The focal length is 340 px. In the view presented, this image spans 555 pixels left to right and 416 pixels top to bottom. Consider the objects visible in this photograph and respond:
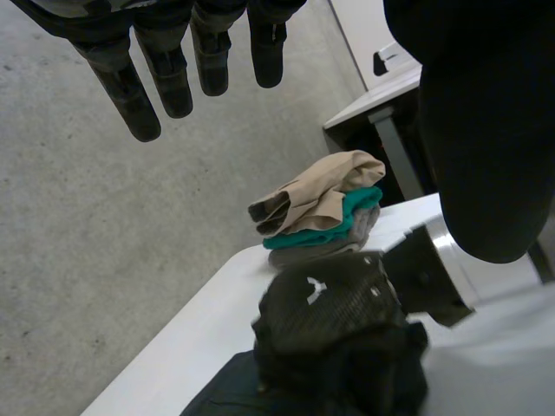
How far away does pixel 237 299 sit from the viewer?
0.69 metres

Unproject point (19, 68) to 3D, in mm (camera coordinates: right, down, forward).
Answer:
(-501, -277, 653)

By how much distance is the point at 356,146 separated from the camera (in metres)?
1.94

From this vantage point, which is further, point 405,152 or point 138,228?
point 405,152

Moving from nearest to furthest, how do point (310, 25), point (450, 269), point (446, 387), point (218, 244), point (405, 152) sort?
1. point (450, 269)
2. point (446, 387)
3. point (218, 244)
4. point (405, 152)
5. point (310, 25)

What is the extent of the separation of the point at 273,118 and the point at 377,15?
61.31 inches

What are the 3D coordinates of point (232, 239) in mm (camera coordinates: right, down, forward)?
(-134, 84, 1003)

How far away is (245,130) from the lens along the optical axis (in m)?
1.20

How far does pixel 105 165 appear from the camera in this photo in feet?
2.43

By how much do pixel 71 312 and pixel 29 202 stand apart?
0.697 ft

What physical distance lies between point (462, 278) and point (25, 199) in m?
0.69

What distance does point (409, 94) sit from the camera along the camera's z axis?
154.6 centimetres

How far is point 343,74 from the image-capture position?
2306mm

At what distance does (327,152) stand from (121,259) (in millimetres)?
1232

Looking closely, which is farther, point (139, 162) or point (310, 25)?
point (310, 25)

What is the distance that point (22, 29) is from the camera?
67.8cm

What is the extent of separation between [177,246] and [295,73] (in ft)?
3.86

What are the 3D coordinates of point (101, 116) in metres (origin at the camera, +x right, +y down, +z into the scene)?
(-0.400, -0.214, 0.766)

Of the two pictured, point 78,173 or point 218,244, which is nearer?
point 78,173

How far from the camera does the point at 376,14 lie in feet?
7.72

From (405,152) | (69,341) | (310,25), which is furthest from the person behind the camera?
(310,25)

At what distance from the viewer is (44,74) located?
2.257 ft

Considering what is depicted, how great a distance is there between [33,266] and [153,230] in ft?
0.83
